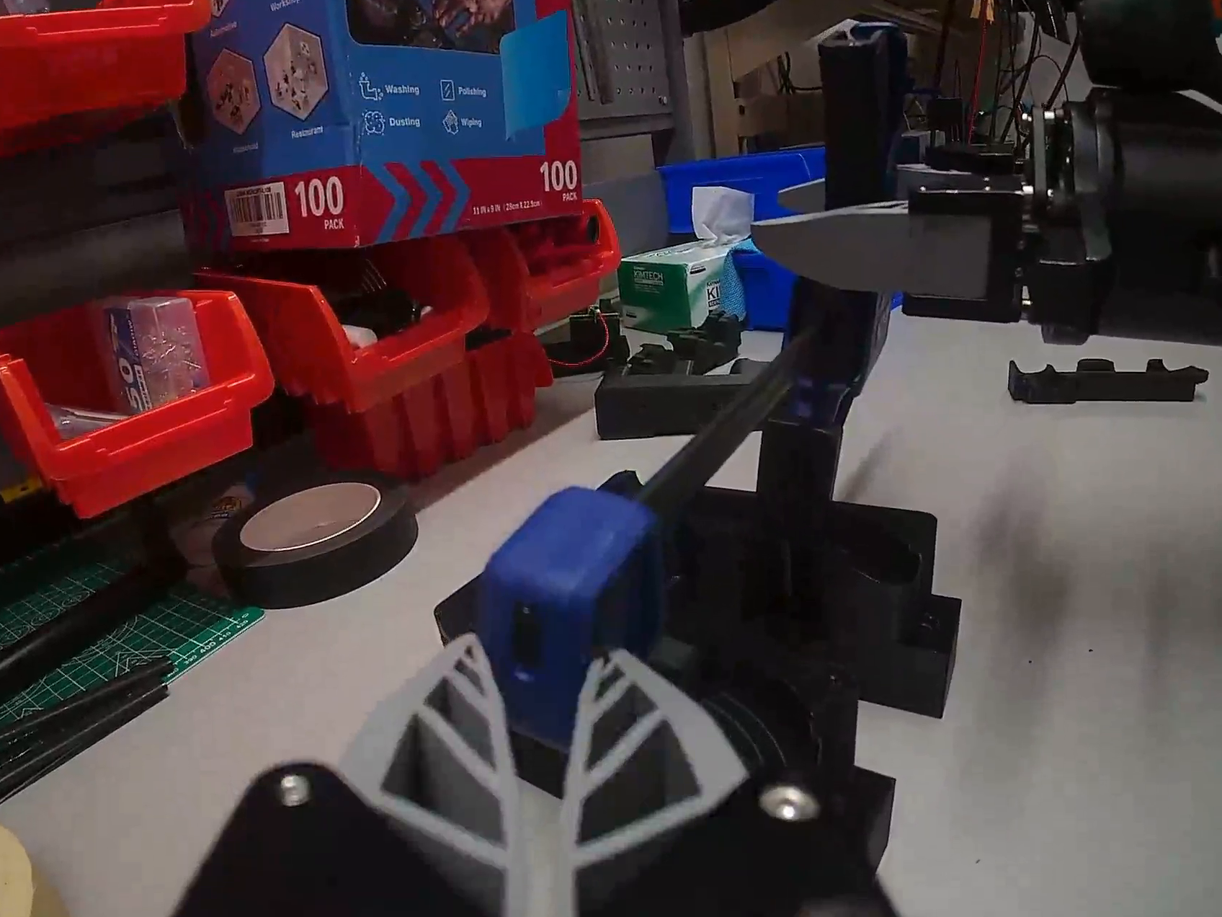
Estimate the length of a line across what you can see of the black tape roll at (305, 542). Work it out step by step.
Real size ~ 10.5 cm
Opposite edges: (216, 562), (416, 518)
Apparent size = sqrt((416 - 216)**2 + (562 - 518)**2) = 205 px
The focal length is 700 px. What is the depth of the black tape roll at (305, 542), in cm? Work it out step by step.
Distance from the camera = focal length * real size / apparent size = 700 * 10.5 / 205 = 35.9 cm
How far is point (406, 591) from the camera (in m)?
0.341
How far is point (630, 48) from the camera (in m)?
0.760
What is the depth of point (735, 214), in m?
0.704
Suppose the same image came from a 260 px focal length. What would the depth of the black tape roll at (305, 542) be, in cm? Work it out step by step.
Distance from the camera = focal length * real size / apparent size = 260 * 10.5 / 205 = 13.3 cm
